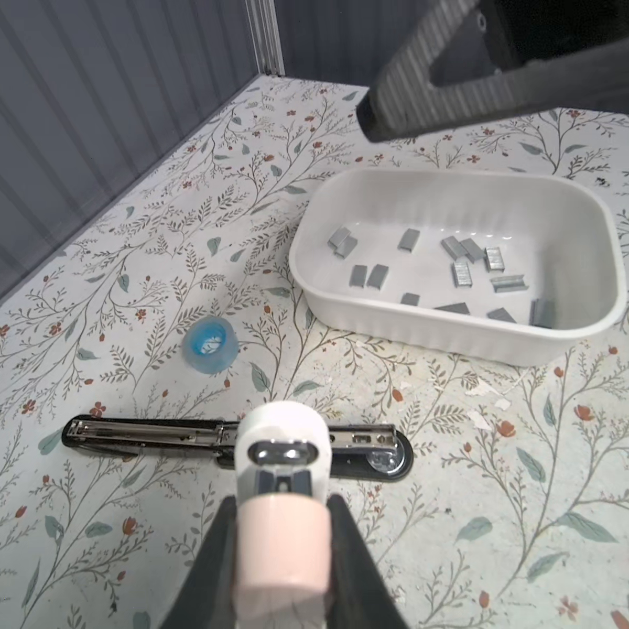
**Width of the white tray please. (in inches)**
6.6

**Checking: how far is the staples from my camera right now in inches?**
14.1

